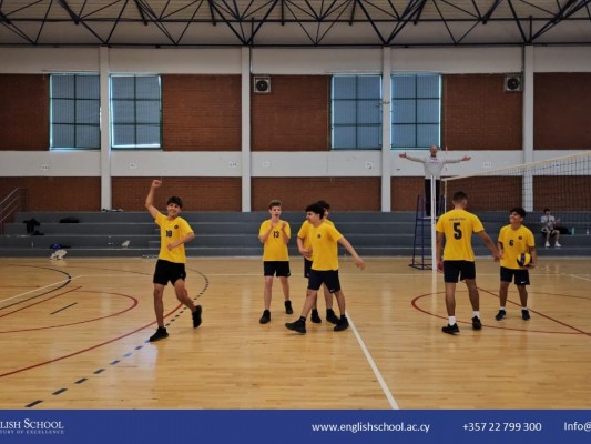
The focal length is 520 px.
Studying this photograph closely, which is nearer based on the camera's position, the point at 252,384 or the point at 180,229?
the point at 252,384

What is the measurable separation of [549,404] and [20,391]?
178 inches

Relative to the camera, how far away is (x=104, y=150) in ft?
72.0

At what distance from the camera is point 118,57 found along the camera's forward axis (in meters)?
22.1

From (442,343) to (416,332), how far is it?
0.65 metres

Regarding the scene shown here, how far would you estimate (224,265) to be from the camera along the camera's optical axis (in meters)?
16.4

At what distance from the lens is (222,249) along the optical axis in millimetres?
19428

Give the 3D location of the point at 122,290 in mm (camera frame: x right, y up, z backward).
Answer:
(-3691, -1456, -11083)

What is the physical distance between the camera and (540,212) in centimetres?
2167

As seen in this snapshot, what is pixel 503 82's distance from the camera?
22.0 m

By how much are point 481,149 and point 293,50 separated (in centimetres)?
913

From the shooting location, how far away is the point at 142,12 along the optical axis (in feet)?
67.1

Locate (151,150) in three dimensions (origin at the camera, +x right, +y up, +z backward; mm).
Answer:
(-6172, 3064, -22235)

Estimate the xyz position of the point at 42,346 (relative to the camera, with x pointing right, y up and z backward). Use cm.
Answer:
(-304, -150, -625)

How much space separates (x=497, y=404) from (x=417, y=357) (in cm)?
148

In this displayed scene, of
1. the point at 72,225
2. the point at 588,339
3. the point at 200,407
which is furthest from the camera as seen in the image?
the point at 72,225

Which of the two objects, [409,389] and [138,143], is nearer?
[409,389]

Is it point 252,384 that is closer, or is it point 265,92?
point 252,384

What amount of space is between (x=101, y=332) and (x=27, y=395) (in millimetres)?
2560

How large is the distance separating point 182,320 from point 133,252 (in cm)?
1199

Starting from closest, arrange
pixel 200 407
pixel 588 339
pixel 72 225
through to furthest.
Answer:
pixel 200 407 < pixel 588 339 < pixel 72 225

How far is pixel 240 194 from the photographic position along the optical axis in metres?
22.4

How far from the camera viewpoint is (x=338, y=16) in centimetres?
2089
